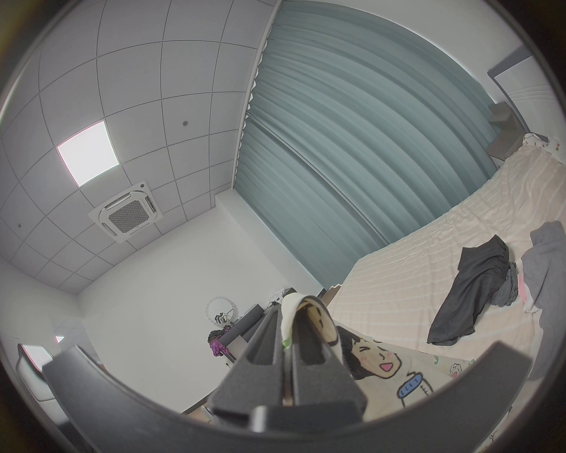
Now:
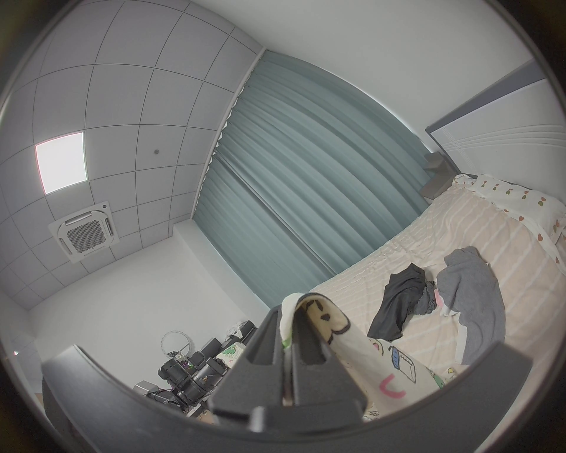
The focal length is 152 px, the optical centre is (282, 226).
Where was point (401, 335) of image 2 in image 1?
[472, 331]
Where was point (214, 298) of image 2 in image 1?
[258, 265]
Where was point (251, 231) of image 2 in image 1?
[294, 195]
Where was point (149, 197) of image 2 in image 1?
[187, 171]
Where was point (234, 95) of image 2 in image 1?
[258, 51]
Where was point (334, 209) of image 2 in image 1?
[389, 166]
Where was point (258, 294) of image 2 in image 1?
[302, 261]
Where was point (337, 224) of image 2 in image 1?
[393, 184]
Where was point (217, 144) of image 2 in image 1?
[248, 106]
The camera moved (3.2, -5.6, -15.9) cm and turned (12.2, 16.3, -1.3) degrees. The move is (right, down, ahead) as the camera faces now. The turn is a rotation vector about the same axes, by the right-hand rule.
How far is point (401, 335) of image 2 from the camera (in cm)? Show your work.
Same point in image 1: (472, 331)
Lens distortion: too large to triangulate
Estimated depth ≈ 43.4 cm
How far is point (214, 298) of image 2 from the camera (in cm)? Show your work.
Same point in image 1: (258, 265)
Lens distortion: too large to triangulate
Estimated depth ≈ 262.3 cm
